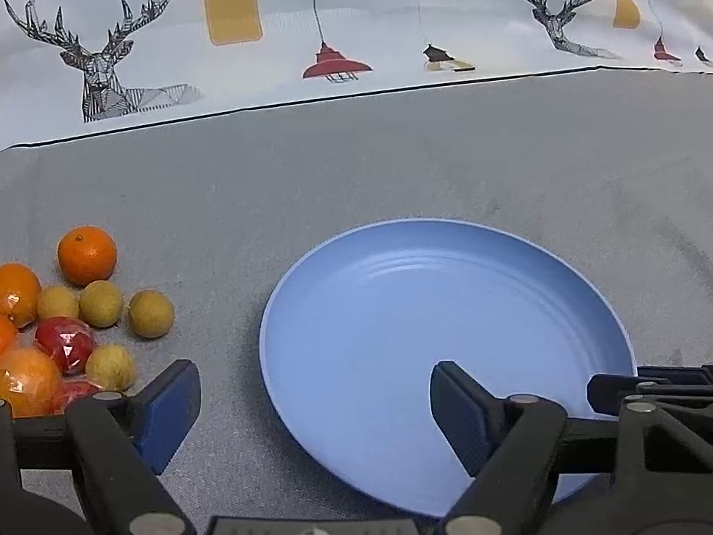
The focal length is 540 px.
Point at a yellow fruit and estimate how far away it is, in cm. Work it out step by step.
Pixel: (152, 311)
Opposite edges: (150, 290), (150, 338)
Apparent size = 338 - 290 = 48 px
Physical size ≈ 2.7 cm
Depth = focal length × physical size / apparent size = 540 × 2.7 / 48 = 30.4 cm
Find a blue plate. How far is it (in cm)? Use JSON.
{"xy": [360, 321], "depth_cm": 29.7}
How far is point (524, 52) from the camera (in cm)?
65.2
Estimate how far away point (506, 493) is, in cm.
6.7
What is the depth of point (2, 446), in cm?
7.2
